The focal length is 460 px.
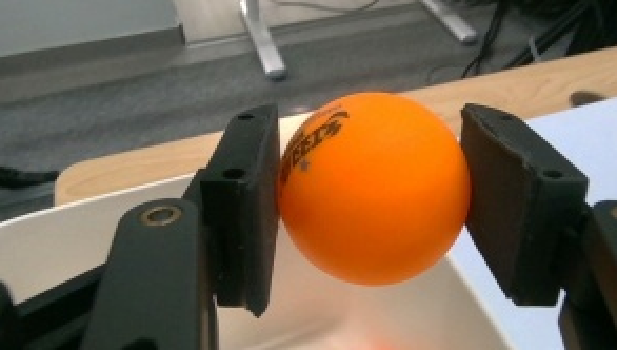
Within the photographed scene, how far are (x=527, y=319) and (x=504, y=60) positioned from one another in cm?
165.3

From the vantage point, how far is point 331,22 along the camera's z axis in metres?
1.907

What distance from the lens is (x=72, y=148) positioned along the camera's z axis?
1398 mm

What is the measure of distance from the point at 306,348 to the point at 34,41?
1.732m

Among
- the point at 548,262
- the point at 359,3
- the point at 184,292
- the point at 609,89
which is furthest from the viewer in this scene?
the point at 359,3

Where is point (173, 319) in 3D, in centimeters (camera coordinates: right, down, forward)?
(-1.6, 1.7, 5.6)

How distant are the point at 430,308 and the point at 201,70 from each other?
1.590 meters

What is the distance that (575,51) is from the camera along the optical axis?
5.039 ft

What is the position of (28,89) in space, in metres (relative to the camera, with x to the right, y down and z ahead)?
(-0.928, -0.283, 1.587)

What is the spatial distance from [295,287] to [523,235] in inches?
8.00

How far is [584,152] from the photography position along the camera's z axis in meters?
0.409

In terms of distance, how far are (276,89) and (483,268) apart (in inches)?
52.44

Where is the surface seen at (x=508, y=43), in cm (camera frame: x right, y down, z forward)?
(82.0, -53.9, 181.9)

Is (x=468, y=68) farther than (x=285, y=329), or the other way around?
(x=468, y=68)

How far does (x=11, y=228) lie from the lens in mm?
182

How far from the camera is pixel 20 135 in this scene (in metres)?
1.436

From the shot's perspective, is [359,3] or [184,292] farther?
[359,3]

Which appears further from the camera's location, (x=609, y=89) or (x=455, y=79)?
(x=455, y=79)

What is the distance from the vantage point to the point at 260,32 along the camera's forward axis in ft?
5.719

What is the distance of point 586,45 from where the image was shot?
148.2cm

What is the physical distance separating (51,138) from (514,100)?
4.491ft

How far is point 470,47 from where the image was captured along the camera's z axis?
1802mm

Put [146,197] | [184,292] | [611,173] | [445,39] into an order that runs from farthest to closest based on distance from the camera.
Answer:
1. [445,39]
2. [611,173]
3. [146,197]
4. [184,292]
